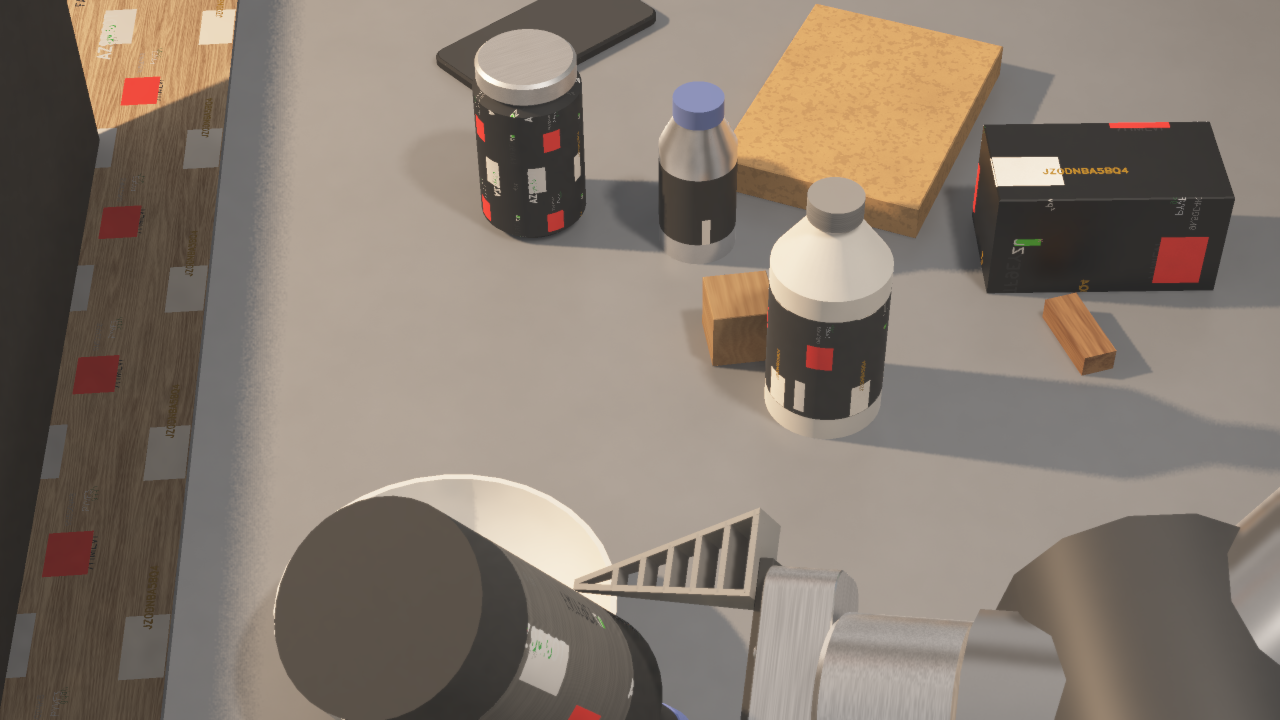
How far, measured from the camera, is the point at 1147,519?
753 mm

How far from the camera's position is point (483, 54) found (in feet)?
4.054

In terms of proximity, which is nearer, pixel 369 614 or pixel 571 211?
pixel 369 614

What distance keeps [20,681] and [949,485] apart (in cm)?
98.4

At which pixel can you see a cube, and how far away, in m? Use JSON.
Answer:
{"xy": [736, 317], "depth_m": 1.187}

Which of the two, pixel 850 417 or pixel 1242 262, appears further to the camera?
pixel 1242 262

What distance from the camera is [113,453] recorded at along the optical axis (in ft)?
6.561

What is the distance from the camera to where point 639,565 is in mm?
836

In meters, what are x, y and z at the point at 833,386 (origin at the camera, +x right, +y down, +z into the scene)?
(0.105, 0.014, 1.141)

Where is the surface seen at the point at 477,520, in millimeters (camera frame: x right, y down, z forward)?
(-84, 83, 1089)

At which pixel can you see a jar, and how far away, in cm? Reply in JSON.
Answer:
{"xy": [529, 133], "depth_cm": 123.2}

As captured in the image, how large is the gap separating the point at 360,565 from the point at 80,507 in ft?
4.316

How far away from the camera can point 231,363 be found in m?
1.218

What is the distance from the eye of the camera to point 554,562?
107.3cm

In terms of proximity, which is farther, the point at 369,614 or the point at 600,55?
the point at 600,55

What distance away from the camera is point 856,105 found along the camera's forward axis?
1.349m

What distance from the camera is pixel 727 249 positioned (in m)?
1.279

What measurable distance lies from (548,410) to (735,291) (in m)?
0.126

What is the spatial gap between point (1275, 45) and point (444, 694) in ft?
3.118
